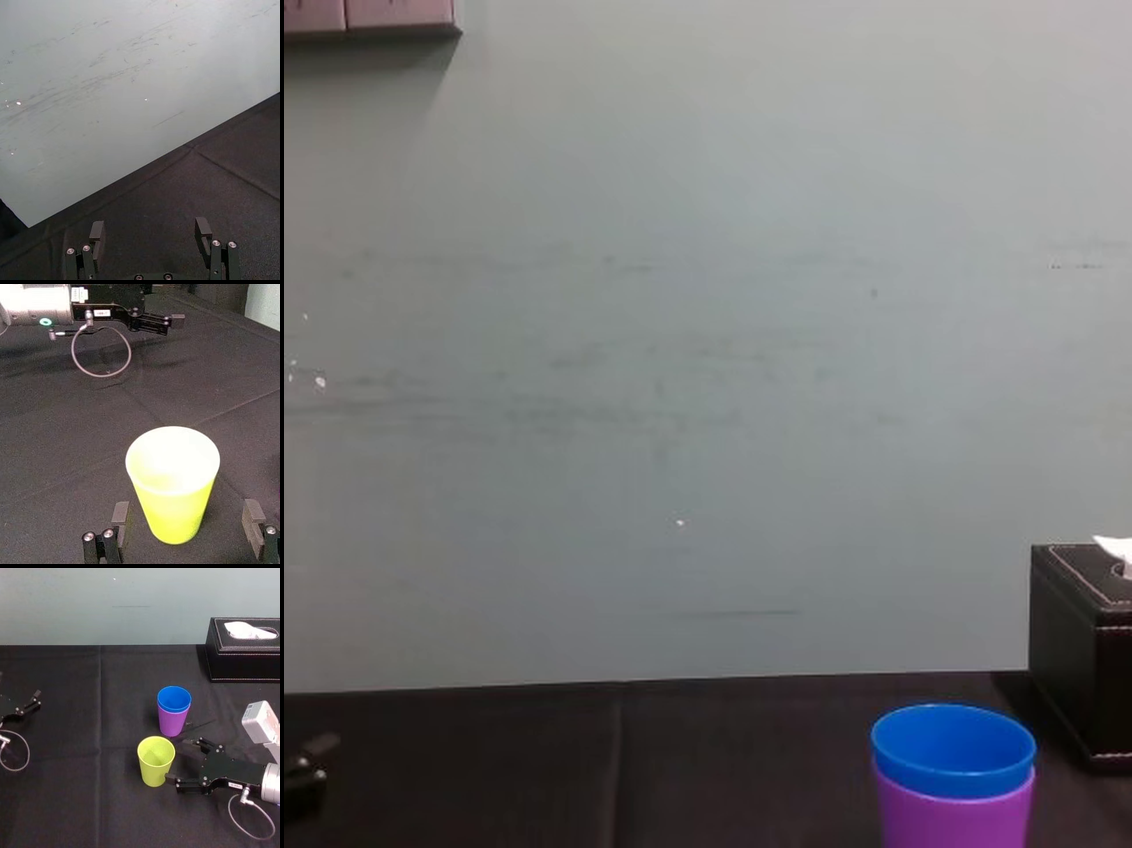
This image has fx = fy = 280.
Between the surface at (10, 463) and the surface at (278, 346), which is further from where the shot was taken? Answer: surface at (278, 346)
Need depth of the surface at (167, 511) from the camera. I need it in centimeters. Answer: 18.0
Between the surface at (276, 344) and the surface at (217, 492), what's closest to the camera? Answer: surface at (217, 492)
How far is the surface at (167, 511) located from the surface at (276, 344), in centimeters? Answer: 44.2
Range to the surface at (184, 531), in centimeters? Answer: 20.6
